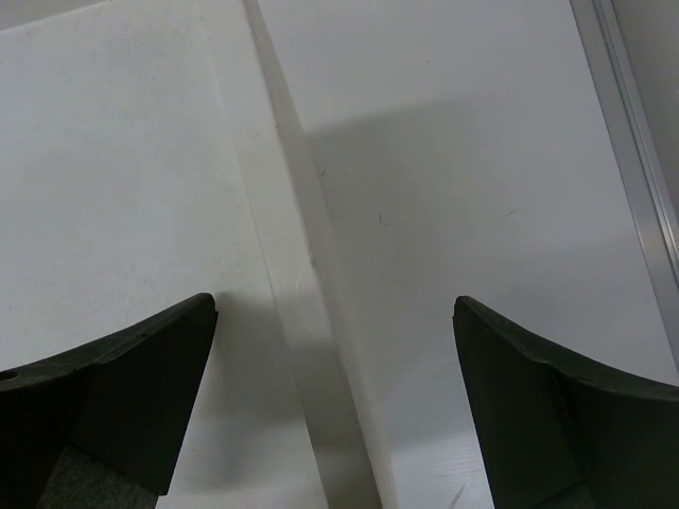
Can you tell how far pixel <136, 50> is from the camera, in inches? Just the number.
6.6
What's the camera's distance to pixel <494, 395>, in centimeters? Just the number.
10.5
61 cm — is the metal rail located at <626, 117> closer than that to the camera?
yes
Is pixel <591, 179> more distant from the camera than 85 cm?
no
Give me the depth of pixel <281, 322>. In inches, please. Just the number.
4.7
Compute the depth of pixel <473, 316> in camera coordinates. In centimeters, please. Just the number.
12.3
